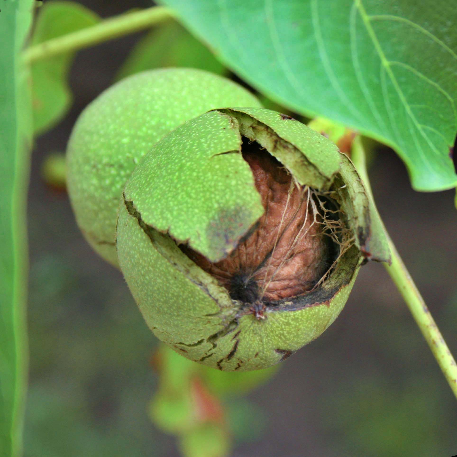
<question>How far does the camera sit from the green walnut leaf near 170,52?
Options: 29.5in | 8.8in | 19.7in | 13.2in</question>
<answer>8.8in</answer>
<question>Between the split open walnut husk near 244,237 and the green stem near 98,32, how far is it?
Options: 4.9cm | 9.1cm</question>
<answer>9.1cm</answer>
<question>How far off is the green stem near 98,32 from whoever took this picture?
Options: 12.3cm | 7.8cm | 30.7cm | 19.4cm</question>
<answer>19.4cm</answer>
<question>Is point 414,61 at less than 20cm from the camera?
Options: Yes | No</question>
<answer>Yes</answer>
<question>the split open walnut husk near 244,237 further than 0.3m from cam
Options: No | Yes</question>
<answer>No</answer>
